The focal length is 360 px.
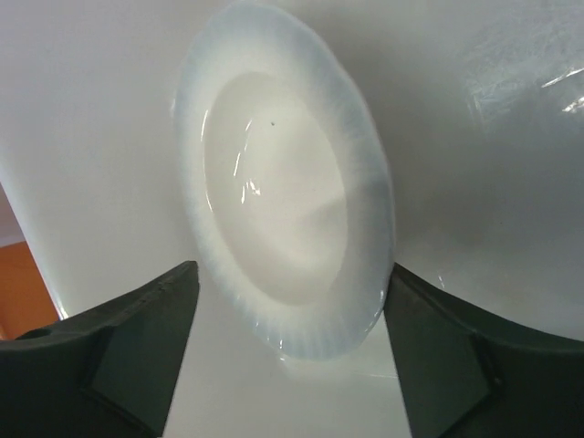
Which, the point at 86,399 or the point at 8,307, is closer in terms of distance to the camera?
the point at 86,399

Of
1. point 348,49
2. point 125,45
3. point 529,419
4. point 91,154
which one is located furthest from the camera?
point 91,154

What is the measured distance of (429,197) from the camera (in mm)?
166

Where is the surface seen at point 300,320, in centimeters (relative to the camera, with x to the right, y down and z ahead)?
(0.5, 5.7, 20.9)

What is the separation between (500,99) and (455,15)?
0.036 m

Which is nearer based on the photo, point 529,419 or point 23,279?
point 529,419

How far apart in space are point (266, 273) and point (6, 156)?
181mm

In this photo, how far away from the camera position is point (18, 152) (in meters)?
0.226

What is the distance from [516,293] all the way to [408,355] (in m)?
0.070

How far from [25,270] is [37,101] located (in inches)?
20.09

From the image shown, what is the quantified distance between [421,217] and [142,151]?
8.07 inches

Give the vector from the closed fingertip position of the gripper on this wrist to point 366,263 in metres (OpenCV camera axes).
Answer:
(0.031, -0.003, -0.005)

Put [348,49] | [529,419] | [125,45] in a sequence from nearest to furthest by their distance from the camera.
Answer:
[529,419], [348,49], [125,45]

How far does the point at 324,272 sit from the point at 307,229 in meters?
0.028

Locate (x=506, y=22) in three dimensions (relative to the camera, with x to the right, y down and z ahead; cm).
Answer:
(7.6, -7.1, 12.5)

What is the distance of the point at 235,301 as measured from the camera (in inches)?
9.63

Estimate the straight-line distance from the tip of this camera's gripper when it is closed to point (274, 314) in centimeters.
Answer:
8.4

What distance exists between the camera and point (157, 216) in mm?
267

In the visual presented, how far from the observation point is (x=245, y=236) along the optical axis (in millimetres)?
247

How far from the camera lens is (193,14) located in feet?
0.693

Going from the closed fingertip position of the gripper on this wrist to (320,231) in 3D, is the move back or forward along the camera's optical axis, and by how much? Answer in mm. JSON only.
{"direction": "forward", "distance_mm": 66}

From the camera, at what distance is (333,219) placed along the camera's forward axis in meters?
0.206

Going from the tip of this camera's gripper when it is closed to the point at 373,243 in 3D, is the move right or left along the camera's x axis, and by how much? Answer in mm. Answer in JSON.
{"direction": "right", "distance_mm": 32}

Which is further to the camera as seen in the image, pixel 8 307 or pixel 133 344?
pixel 8 307

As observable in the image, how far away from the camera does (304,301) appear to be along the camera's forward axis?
214mm

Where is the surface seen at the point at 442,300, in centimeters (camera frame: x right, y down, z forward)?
(4.1, 2.1, 9.9)

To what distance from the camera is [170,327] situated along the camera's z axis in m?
0.115
